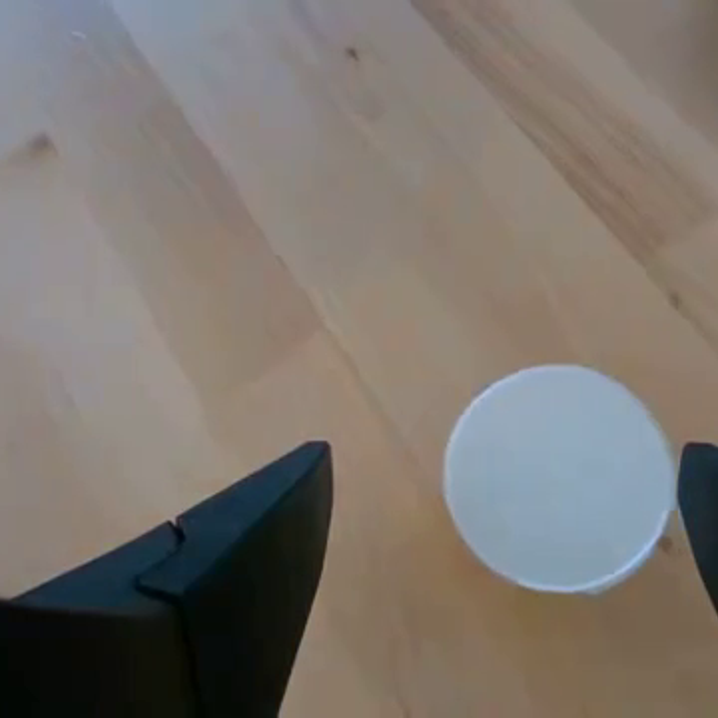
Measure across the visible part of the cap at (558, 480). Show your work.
Actual size ≈ 4.6 cm
Opposite edges: (558, 365), (558, 593)
Size in pixels = 593 - 365 = 228 px
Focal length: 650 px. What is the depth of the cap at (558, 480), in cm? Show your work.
Depth = focal length · actual size / size in pixels = 650 · 4.6 / 228 = 13.1 cm
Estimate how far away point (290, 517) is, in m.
0.087
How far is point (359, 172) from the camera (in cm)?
23.0
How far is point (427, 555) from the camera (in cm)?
19.0
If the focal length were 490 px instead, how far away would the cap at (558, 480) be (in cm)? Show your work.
Depth = focal length · actual size / size in pixels = 490 · 4.6 / 228 = 9.9 cm
